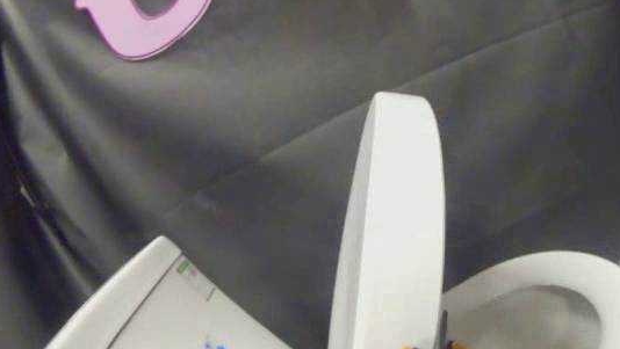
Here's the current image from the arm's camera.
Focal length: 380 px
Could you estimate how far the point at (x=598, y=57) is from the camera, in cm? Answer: From the lens, the point at (x=598, y=57) is about 57.2 cm away.
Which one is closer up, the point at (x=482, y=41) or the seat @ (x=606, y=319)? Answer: Of the point at (x=482, y=41) and the seat @ (x=606, y=319), the one in front from the camera's view is the seat @ (x=606, y=319).
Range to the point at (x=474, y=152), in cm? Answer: The point at (x=474, y=152) is at a depth of 65.8 cm.
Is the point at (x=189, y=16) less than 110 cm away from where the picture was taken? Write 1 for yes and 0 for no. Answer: 1
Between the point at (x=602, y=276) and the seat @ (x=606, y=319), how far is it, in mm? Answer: The direct distance between the seat @ (x=606, y=319) and the point at (x=602, y=276) works out to 61 mm.
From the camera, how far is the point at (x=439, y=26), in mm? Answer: Measured from the camera, the point at (x=439, y=26) is 617 mm away.
